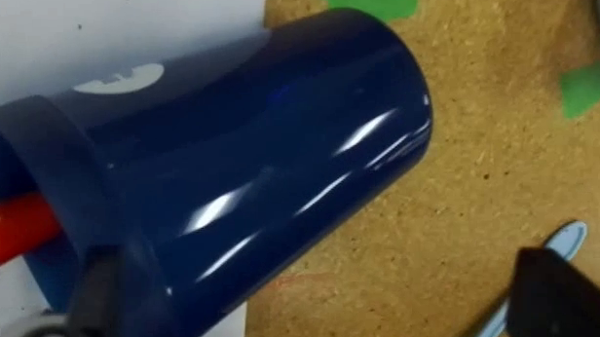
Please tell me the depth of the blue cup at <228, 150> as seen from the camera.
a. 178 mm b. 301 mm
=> a. 178 mm
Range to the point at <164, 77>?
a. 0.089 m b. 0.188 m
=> b. 0.188 m
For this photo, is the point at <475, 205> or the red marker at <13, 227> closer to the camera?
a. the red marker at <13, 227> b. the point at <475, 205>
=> a. the red marker at <13, 227>
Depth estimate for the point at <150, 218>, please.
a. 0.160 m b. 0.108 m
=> a. 0.160 m
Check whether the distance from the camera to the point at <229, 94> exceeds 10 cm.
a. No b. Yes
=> b. Yes
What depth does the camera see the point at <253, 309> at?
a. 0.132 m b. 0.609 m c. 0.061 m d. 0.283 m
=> d. 0.283 m
